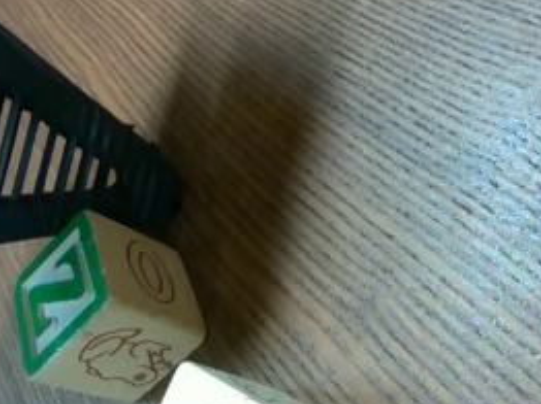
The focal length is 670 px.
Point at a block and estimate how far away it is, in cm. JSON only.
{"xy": [112, 328], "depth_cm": 14.1}
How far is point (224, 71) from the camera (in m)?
0.187
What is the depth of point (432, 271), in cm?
12.6
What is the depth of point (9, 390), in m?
0.201
